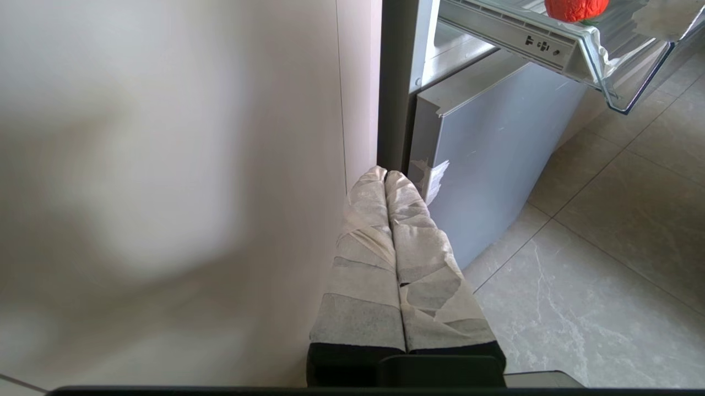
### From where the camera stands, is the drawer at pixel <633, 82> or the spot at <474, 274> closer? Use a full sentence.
Between the drawer at pixel <633, 82> and the spot at <474, 274>, the lens is nearest to the drawer at pixel <633, 82>.

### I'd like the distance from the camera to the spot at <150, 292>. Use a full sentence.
The range from the camera to the spot at <150, 292> is 46.0 cm.

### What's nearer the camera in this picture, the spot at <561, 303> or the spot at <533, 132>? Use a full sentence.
The nearer to the camera, of the spot at <561, 303> and the spot at <533, 132>, is the spot at <533, 132>.

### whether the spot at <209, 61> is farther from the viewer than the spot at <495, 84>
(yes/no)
No.

